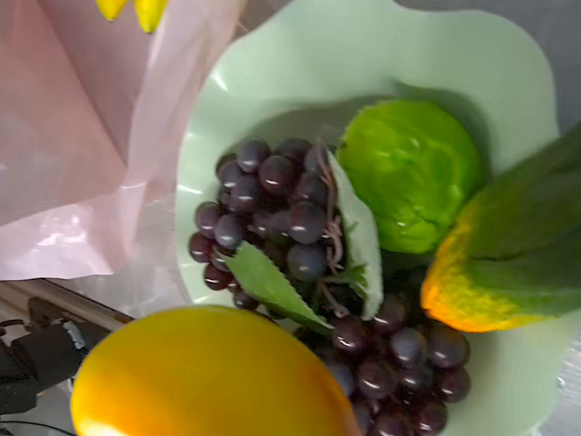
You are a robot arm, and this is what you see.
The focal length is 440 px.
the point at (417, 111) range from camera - 0.20 meters
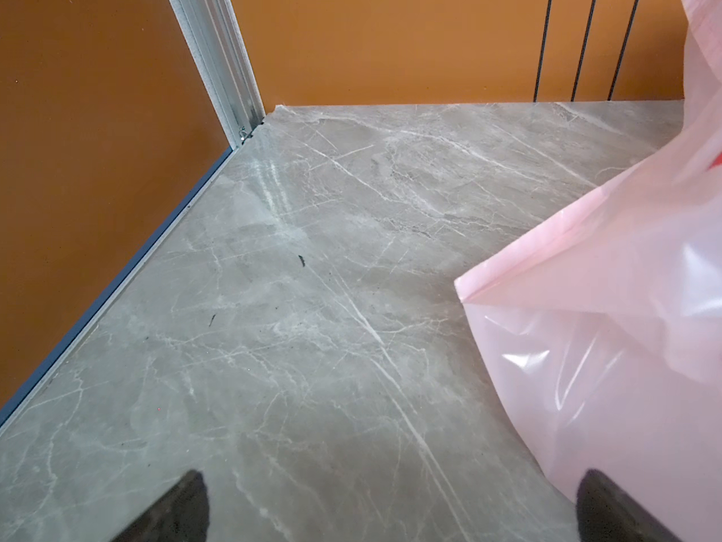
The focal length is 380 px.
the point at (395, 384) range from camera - 0.20 meters
